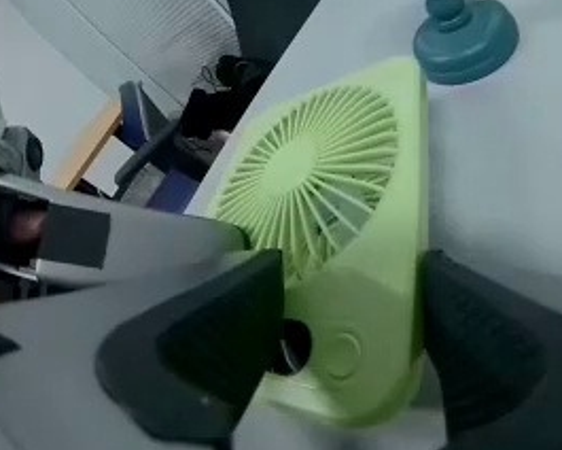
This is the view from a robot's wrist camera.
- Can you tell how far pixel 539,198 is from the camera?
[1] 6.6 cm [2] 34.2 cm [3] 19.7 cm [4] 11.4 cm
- 4
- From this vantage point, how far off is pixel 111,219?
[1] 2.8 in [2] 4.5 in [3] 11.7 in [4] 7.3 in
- 2
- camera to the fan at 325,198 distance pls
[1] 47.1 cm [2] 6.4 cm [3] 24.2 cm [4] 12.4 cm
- 4
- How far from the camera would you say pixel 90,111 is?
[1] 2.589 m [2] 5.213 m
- 1
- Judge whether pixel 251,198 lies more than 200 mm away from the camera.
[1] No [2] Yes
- 1
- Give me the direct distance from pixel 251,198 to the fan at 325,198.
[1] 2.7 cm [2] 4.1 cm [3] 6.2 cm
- 2
